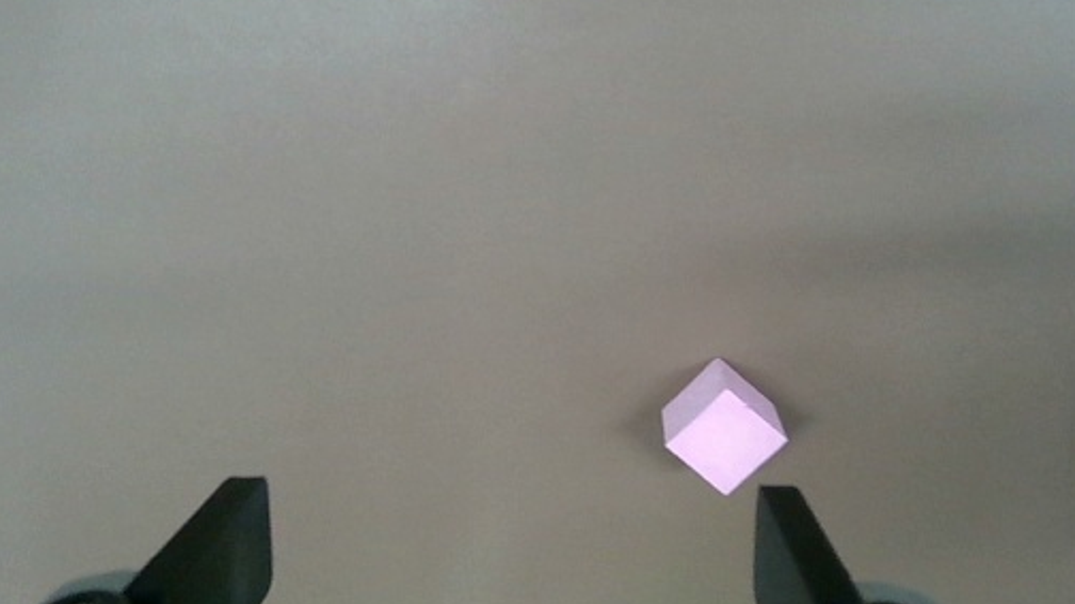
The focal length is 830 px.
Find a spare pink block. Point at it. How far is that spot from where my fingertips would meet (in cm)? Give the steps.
Where the fingertips would meet: at (513, 529), depth ≈ 16.4 cm
Spare pink block: at (724, 427), depth ≈ 58.5 cm
Ahead = object depth − fingertip depth = 58.5 − 16.4 = 42.1 cm
Right of the fingertips ≈ 12.3 cm
Down from the fingertips ≈ 8.8 cm
Straight-line distance = √(ahead² + right² + down²) = √(42.1² + 12.3² + 8.8²) = 44.7 cm
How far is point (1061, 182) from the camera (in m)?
0.591
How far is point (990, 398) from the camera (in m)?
0.631
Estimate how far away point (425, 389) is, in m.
0.665
